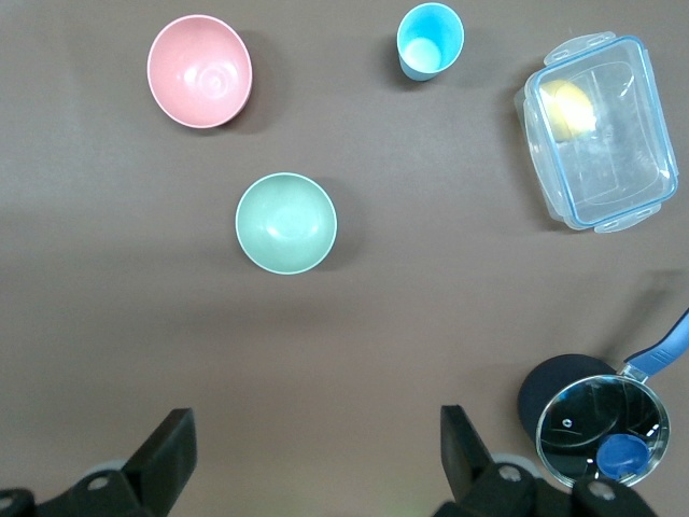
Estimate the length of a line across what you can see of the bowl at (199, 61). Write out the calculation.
Actual size ≈ 13.0 cm
Edges: (148, 71), (251, 71)
Size in pixels = 251 − 148 = 103 px
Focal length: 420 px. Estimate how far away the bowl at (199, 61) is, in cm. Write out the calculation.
Distance = focal length × actual size ÷ size in pixels = 420 × 13.0 ÷ 103 = 53.0 cm
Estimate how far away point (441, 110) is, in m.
0.564
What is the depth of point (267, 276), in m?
0.617
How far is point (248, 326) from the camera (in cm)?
63.4
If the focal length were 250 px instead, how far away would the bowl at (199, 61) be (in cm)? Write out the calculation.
Distance = focal length × actual size ÷ size in pixels = 250 × 13.0 ÷ 103 = 31.6 cm
